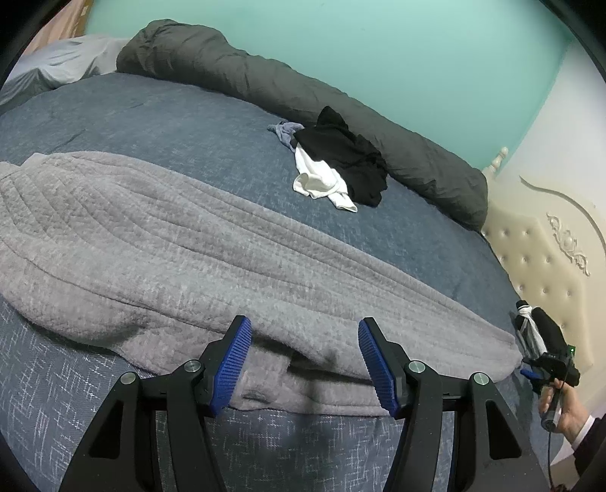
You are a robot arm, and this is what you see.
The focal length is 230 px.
Q1. Give me the depth of pixel (327, 135). I need it in inches. A rough figure will do.
A1. 21 in

Q2. Which one is deeper in the image, pixel (281, 171) or pixel (460, 352)?
A2. pixel (281, 171)

Q3. Say the depth of pixel (171, 306). I need it in inches. A rough figure will do.
A3. 4 in

Q4. How far is pixel (317, 170) from me, looking through this camera (inches)? A rough figure will do.
A4. 18 in

Q5. Need to know if pixel (322, 165) is further from the camera than pixel (214, 315). Yes or no?
A5. yes

Q6. need distance pixel (317, 170) to pixel (460, 352)
I need it in inches. A rough figure will do.
A6. 17 in

Q7. How distant is pixel (214, 315) from pixel (171, 306) (inches)? A rough figure will do.
A7. 1 in

